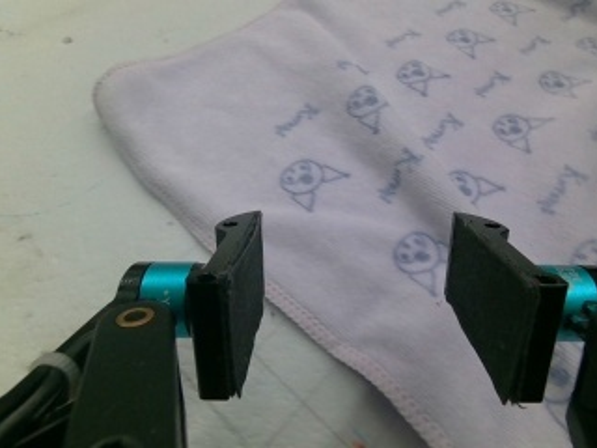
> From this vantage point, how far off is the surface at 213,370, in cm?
Roughly 7.4 cm.
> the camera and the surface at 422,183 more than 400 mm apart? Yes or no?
no
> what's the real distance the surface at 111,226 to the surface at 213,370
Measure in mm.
115 mm
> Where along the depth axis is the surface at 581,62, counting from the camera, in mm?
Estimated at 232 mm.
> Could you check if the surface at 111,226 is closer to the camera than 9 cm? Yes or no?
no
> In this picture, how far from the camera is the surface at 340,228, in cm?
Somewhere near 16.7 cm.
